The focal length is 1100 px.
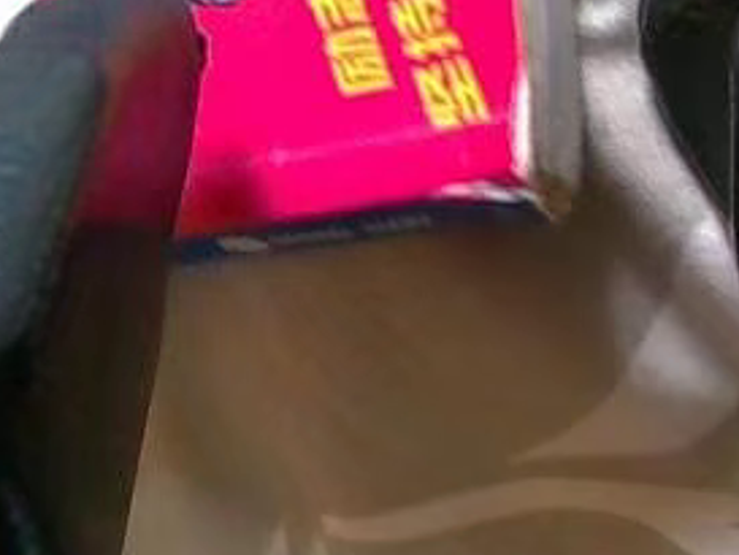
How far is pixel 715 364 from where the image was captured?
0.110 meters

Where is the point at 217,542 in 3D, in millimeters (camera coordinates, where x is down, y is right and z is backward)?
(36, -21, -153)

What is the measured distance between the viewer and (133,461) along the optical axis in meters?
0.078

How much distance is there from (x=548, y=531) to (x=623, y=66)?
0.054 metres

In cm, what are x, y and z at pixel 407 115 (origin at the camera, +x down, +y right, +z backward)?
(-1.6, 0.3, -10.3)

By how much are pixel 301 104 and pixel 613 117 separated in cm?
3.2

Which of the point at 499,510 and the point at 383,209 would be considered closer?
the point at 383,209

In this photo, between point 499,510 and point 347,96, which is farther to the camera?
point 499,510

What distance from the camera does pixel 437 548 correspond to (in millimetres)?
134

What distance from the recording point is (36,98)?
0.067m

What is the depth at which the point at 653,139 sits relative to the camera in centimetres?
10.6

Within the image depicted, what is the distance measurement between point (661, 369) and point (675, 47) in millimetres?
35

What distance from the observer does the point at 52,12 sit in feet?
0.270

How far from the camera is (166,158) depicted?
0.091m

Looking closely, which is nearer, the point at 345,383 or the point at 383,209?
the point at 383,209

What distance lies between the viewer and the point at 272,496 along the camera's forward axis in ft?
0.481

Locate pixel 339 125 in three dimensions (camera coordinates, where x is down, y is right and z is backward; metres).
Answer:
(-0.015, -0.003, -0.107)

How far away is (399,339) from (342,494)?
24 millimetres

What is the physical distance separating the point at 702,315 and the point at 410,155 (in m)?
0.034

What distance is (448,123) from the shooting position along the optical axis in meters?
0.101
